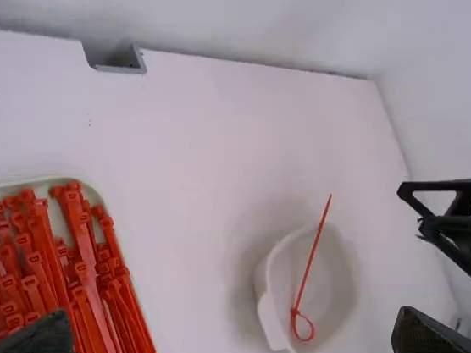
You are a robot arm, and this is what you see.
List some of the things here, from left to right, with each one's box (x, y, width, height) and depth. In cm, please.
1. red zip tie: [3, 196, 17, 16], 23.7 cm
2. red zip tie: [10, 211, 18, 23], 23.6 cm
3. red zip tie: [15, 232, 19, 24], 23.0 cm
4. red zip tie: [21, 275, 26, 40], 22.6 cm
5. red zip tie: [99, 215, 26, 51], 27.4 cm
6. red zip tie: [291, 194, 41, 148], 42.8 cm

